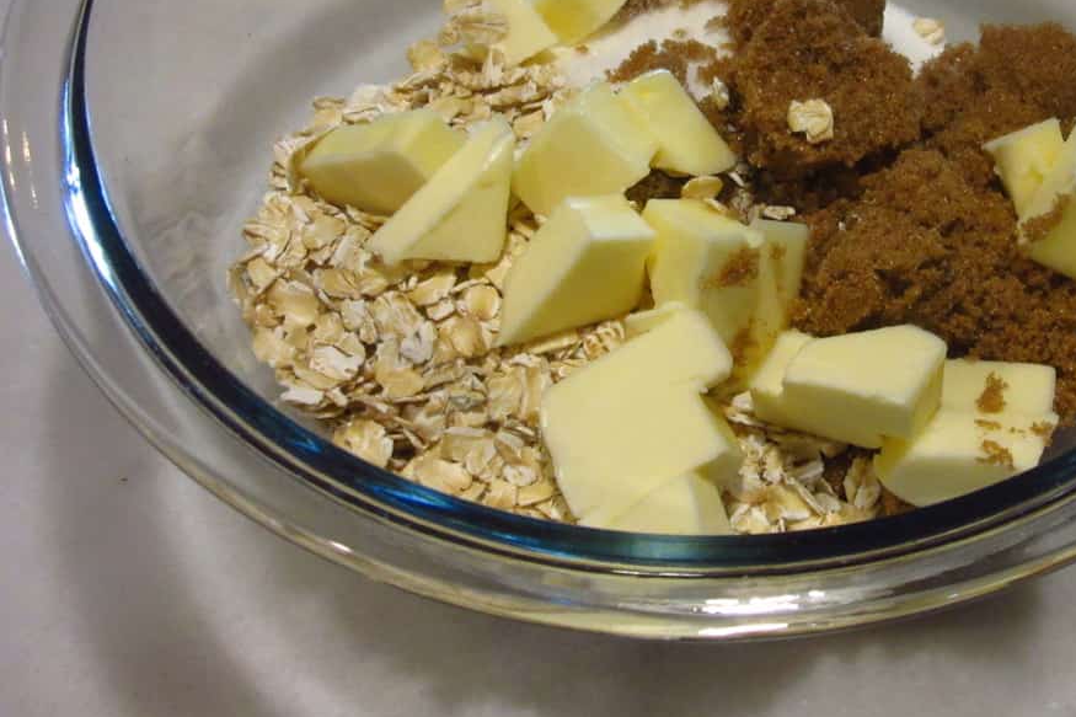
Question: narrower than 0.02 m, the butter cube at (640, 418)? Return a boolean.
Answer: False

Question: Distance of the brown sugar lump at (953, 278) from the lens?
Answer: Roughly 0.34 m.

